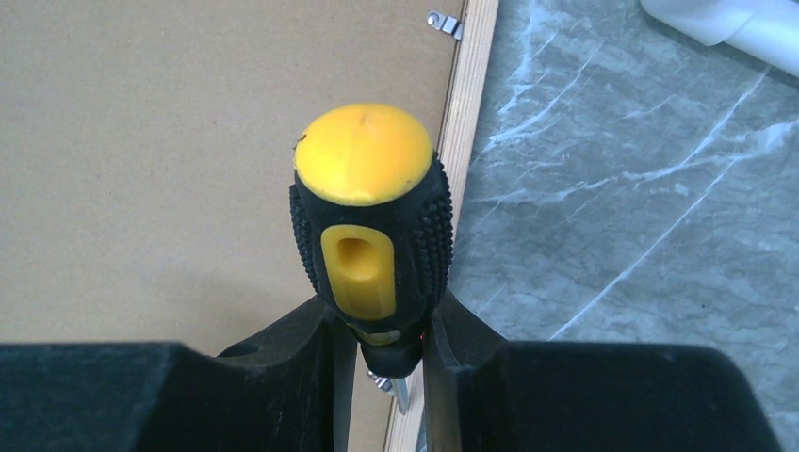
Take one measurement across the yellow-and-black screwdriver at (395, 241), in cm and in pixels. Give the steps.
True size ≈ 2.9 cm
Opposite edges: (296, 241), (451, 241)
Size in pixels = 451 - 296 = 155 px
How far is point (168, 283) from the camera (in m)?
0.231
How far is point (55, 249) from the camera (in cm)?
23.1
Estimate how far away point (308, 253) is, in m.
0.076
